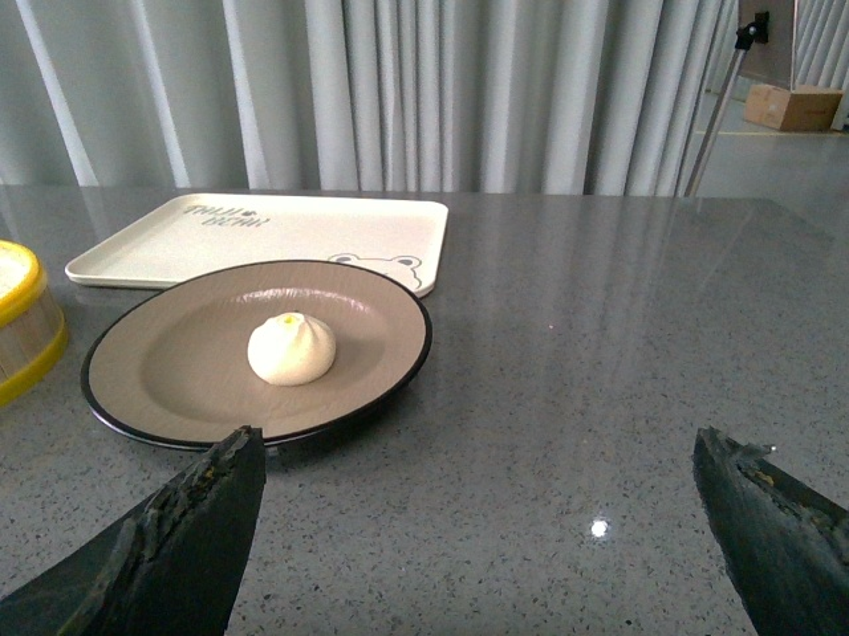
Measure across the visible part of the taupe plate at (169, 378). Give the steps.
True size ≈ 21.4 cm
Opposite edges: (85, 395), (427, 316)
Size in the image = √((427 − 85)² + (395 − 316)²) = 351 px
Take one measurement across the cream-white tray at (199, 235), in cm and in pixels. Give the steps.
True size ≈ 37.3 cm
Opposite edges: (107, 238), (440, 248)
Size in the image = √((440 − 107)² + (248 − 238)²) = 333 px
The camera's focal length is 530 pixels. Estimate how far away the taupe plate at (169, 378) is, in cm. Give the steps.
Depth = focal length × true size ÷ size in the image = 530 × 21.4 ÷ 351 = 32.3 cm
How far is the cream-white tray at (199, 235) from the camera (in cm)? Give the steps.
Depth = focal length × true size ÷ size in the image = 530 × 37.3 ÷ 333 = 59.4 cm
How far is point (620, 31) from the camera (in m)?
0.685
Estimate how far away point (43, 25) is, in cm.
68.6
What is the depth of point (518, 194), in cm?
77.4
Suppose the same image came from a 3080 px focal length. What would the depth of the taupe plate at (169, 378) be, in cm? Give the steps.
Depth = focal length × true size ÷ size in the image = 3080 × 21.4 ÷ 351 = 187.8 cm
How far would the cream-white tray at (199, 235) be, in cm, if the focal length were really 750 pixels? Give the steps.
Depth = focal length × true size ÷ size in the image = 750 × 37.3 ÷ 333 = 84.0 cm
